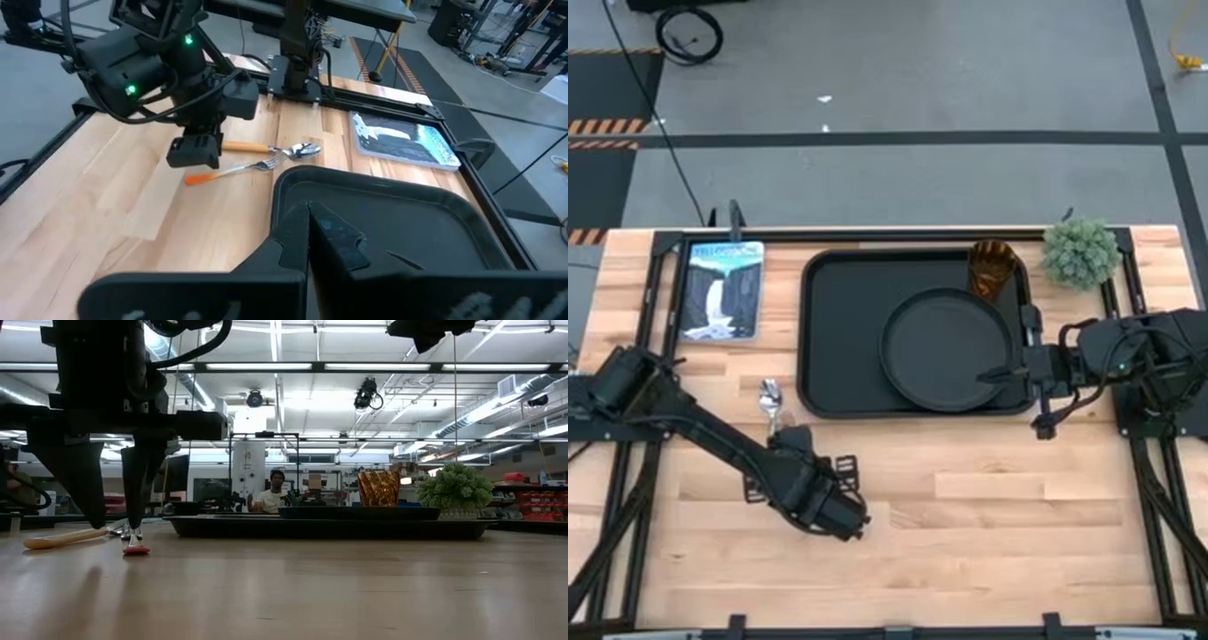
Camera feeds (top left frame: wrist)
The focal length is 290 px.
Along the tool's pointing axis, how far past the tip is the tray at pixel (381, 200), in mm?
~356 millimetres

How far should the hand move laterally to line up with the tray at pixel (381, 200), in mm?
Right: 166 millimetres

